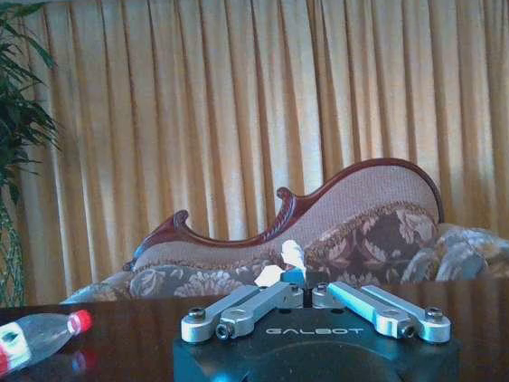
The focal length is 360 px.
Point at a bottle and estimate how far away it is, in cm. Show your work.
Location: (35, 336)
Opposite edges: (33, 314), (49, 356)
Span in pixels = sqrt((49 - 33)^2 + (356 - 314)^2) = 45 px
Physical span: about 6.3 cm
Distance = focal length * physical span / span in pixels = 360 * 6.3 / 45 = 50.4 cm
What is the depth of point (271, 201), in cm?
242.4
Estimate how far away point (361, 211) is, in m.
1.776
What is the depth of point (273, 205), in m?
2.425
